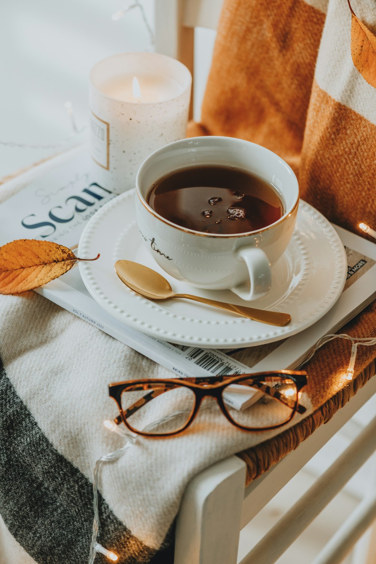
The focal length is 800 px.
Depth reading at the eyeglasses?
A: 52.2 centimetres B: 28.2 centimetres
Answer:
A
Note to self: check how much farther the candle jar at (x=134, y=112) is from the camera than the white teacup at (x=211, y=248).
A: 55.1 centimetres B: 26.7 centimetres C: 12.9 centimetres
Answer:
C
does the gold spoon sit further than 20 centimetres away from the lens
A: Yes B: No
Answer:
A
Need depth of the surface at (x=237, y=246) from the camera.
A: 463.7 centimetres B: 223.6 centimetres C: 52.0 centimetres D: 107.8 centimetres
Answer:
C
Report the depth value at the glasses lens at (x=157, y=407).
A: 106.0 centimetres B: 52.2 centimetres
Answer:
B
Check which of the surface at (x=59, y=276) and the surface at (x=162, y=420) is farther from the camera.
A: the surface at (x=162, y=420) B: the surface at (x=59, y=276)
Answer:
B
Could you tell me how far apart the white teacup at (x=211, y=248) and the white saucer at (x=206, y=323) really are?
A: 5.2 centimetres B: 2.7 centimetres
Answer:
A
